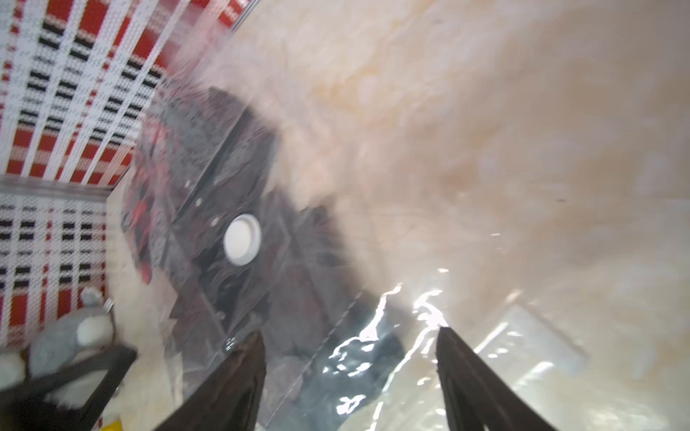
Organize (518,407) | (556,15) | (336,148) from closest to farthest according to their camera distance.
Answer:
(518,407), (556,15), (336,148)

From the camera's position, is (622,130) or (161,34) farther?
(161,34)

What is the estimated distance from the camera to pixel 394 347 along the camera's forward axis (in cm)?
20.8

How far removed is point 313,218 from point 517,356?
0.661ft

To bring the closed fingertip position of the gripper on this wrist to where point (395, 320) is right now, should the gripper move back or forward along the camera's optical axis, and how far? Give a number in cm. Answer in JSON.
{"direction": "forward", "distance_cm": 11.4}

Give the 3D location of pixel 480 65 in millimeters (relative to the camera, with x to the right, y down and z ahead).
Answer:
(107, -110, 193)

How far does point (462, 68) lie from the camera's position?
200 mm

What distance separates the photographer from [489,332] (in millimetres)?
172

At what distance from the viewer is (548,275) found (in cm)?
15.8

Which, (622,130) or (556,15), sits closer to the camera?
(622,130)

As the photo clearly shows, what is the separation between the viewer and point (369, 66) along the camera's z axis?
0.820 feet

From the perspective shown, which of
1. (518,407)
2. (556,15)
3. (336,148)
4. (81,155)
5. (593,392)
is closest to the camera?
(518,407)

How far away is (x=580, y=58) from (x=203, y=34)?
0.565 m

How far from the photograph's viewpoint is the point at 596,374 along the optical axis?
0.142 meters

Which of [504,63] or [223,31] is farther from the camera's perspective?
[223,31]

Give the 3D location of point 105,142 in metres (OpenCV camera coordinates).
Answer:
(-0.618, -0.166, 0.616)

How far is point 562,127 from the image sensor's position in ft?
0.531

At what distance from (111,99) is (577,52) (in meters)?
0.770

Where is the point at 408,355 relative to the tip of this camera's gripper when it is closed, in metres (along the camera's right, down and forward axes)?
(0.050, 0.060, 0.106)

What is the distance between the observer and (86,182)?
71.1 centimetres

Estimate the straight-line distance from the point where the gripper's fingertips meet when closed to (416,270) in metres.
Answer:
0.123

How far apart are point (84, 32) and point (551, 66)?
0.660m

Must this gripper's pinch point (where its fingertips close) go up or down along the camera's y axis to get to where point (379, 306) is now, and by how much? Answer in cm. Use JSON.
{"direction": "down", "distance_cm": 2.8}

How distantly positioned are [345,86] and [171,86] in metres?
0.442

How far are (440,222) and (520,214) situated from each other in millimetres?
53

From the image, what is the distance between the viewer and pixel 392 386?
0.205 m

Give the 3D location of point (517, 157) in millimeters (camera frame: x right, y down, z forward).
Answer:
(122, -37, 174)
